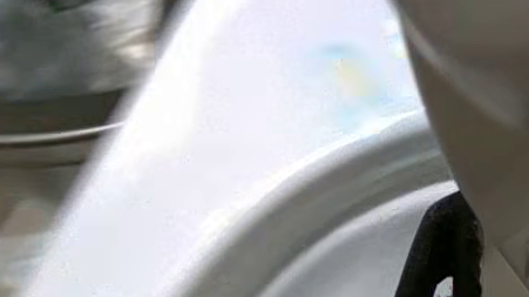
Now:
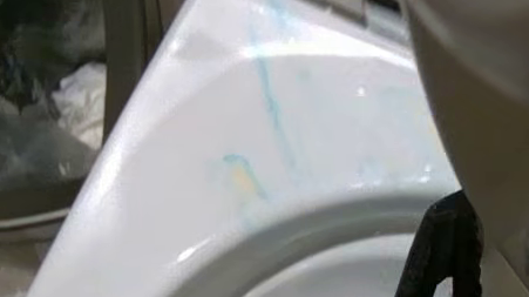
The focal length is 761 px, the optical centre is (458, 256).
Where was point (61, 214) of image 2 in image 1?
[94, 133]
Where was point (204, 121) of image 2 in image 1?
[301, 2]
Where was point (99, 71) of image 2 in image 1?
out of view
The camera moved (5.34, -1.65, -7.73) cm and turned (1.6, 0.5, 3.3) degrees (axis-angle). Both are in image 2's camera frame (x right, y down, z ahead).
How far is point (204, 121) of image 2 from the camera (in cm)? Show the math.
In image 1: (301, 2)
Lens distortion: small
Corrected for the turn = (301, 2) rotated by (-1.6, -0.5, -3.3) degrees = (282, 34)
Parallax in y = 34 − 121 = -87 px
Pixels from centre = 34 − 256 = -222 px
Depth = (focal length × move down − pixels from centre × move ahead) / parallax = (761 × (-1.65) − (-222) × (-7.73)) / (-87) = (-1255.65 − 1716.06) / (-87) = -2971.71 / (-87) = 34.2 cm
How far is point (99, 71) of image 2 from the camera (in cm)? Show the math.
In image 1: out of view, so can't triangulate
Depth by eye ≈ 61.1 cm
